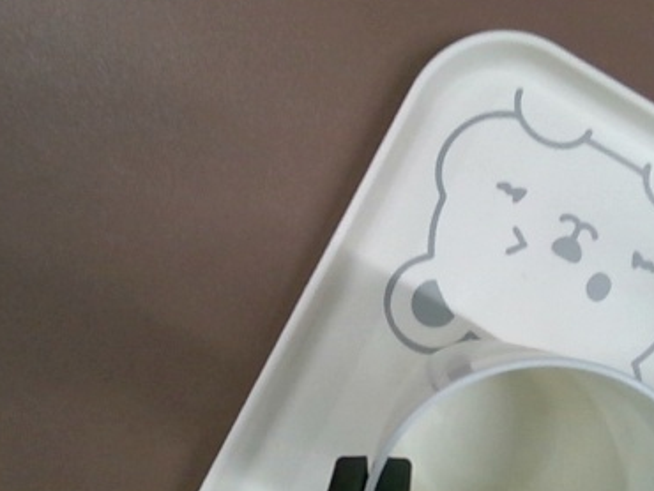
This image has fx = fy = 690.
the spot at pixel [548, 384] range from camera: 20.1 centimeters.
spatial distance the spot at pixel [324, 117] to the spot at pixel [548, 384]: 10.8 centimeters.
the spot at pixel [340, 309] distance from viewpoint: 21.5 centimeters.
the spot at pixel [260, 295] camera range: 21.9 centimeters.
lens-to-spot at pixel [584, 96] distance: 21.1 centimeters.
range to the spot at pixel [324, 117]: 21.8 centimeters.
